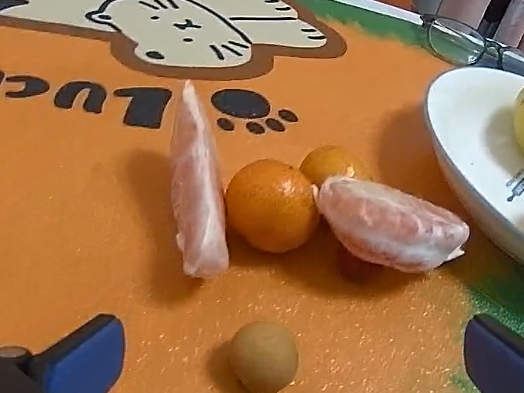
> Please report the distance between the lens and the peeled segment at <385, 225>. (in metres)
approx. 0.236 metres
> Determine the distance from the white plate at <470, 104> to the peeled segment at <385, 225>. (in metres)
approx. 0.184 metres
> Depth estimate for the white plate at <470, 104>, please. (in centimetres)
approx. 38.2 centimetres
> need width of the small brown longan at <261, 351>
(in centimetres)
approx. 2.5 centimetres
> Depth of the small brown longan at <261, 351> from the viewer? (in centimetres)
approx. 20.4 centimetres
